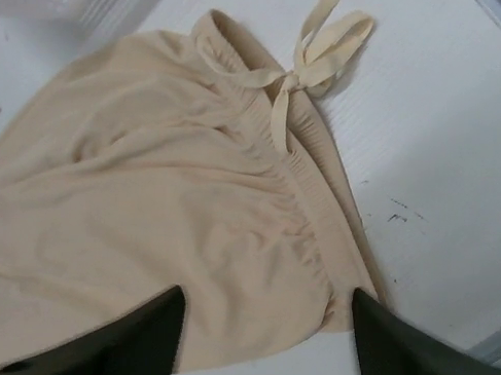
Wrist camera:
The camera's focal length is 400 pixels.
<question>How far in front of the end effector tip, along its axis, is the knotted drawstring, in inches?</question>
<answer>9.9 inches</answer>
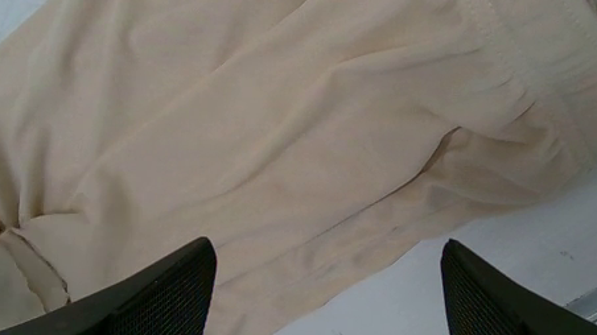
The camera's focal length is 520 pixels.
<question>How far in front of the end effector tip, along its axis, is the fabric at pixel (318, 66), in inches?</question>
<answer>5.1 inches</answer>
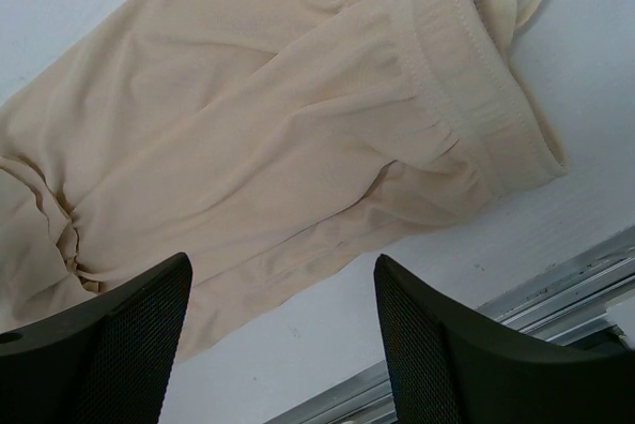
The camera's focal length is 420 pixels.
<question>How far in front of the end effector tip, along its axis, is the fabric at pixel (278, 114), in inches?</question>
<answer>5.2 inches</answer>
